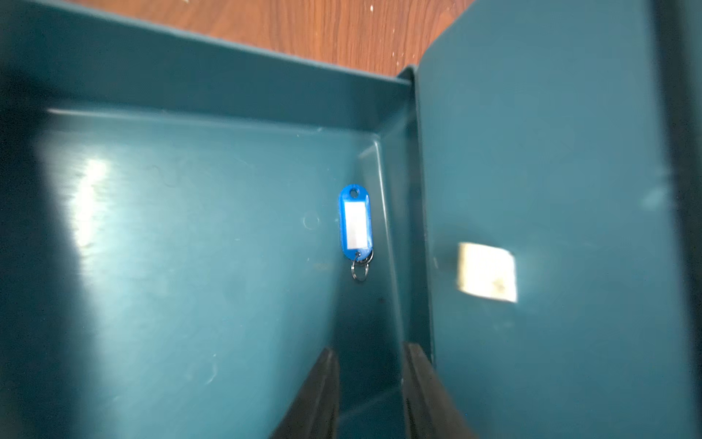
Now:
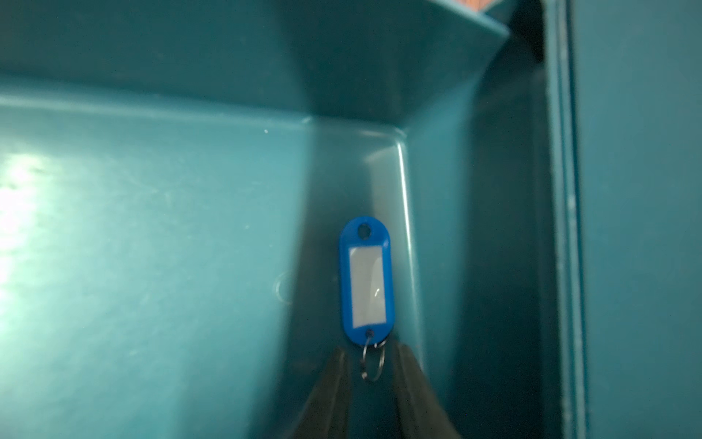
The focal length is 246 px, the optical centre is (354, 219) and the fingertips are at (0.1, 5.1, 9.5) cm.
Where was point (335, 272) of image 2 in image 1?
[336, 216]
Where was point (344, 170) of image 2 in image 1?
[344, 157]
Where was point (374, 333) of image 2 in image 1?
[360, 253]
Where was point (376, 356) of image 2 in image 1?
[362, 267]
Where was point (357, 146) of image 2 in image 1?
[351, 144]
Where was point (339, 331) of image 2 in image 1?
[339, 250]
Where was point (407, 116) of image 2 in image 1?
[379, 126]
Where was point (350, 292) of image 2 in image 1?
[345, 228]
